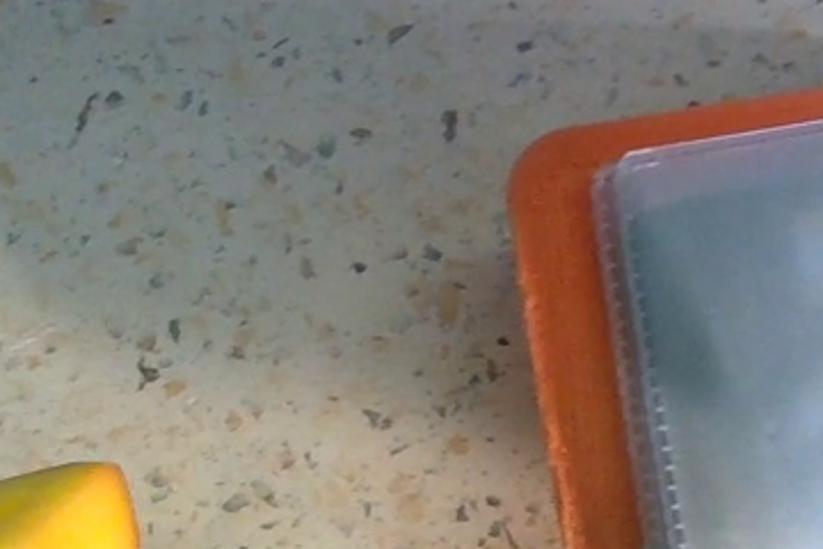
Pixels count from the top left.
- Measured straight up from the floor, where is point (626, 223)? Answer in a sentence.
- Measured up from the floor, point (626, 223) is at 2.8 cm.
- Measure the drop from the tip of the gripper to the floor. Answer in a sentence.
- The tool tip's height over the floor is 3.1 cm.
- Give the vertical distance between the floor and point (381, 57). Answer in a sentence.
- Relative to the floor, the height of point (381, 57) is 0.0 cm.
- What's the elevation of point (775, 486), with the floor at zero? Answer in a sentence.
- Measured up from the floor, point (775, 486) is at 2.6 cm.
